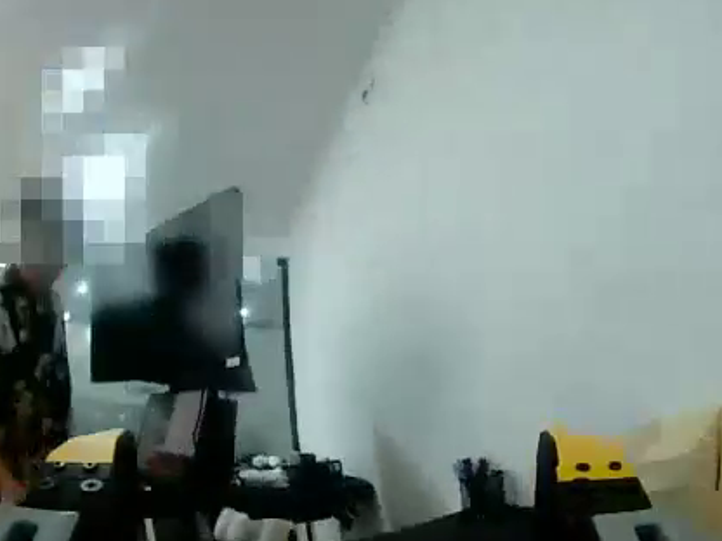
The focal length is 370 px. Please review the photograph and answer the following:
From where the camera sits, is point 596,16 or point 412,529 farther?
point 412,529

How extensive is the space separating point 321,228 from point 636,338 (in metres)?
1.709

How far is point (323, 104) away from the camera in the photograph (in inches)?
63.95

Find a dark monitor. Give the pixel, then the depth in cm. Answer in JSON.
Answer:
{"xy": [181, 295], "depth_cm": 70.4}

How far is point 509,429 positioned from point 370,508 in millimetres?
873

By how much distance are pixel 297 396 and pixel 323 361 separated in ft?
2.294

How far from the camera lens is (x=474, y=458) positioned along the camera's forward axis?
0.764 metres

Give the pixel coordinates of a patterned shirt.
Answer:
(7, 371)

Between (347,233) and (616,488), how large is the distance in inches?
61.85

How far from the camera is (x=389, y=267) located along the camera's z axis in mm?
1234

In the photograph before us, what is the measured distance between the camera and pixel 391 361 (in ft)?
3.897

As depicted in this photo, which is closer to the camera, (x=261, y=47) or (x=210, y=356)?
(x=210, y=356)

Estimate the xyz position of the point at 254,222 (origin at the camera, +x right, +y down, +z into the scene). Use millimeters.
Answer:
(-747, -336, 2489)

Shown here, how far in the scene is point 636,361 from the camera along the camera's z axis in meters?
0.434

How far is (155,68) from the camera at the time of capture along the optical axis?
1.183 metres

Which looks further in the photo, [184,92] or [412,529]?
[184,92]

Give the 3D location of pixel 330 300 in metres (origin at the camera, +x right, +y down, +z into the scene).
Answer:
(-0.149, 0.149, 1.798)

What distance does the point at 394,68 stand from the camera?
1227 mm

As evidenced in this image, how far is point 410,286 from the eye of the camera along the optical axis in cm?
109.9
